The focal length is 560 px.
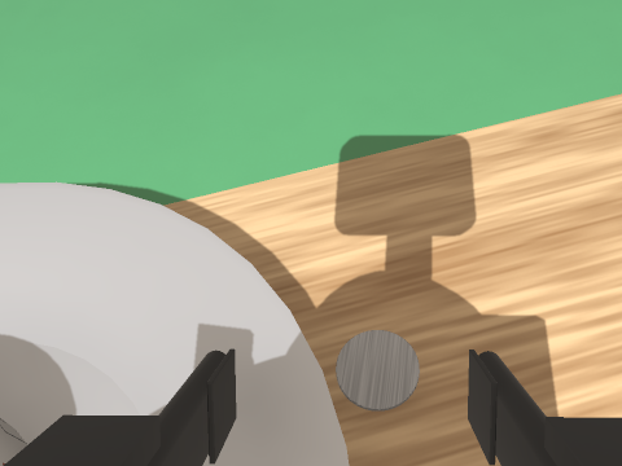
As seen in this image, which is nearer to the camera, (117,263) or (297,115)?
(117,263)

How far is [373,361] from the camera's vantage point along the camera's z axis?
17.0 cm

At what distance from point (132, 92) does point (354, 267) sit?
0.141 meters

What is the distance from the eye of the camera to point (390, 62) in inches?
10.10

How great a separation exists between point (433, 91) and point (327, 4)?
86 millimetres

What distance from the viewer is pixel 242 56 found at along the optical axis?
0.888ft

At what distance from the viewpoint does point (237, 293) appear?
166 mm

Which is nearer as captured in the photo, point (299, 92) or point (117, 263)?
point (117, 263)

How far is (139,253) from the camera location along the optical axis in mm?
184

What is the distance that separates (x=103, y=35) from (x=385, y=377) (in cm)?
23.0

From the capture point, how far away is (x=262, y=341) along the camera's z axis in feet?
0.516

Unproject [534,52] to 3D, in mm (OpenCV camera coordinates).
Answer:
(101, -82, 250)

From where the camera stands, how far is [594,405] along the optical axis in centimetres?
15.6

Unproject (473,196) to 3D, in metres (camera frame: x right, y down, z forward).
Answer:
(0.060, -0.014, 0.205)

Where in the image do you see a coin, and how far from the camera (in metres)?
(377,370), 0.168 metres

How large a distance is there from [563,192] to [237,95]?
0.143 metres

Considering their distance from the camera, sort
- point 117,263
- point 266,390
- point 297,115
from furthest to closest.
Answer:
point 297,115
point 117,263
point 266,390

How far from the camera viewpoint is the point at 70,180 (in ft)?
0.767
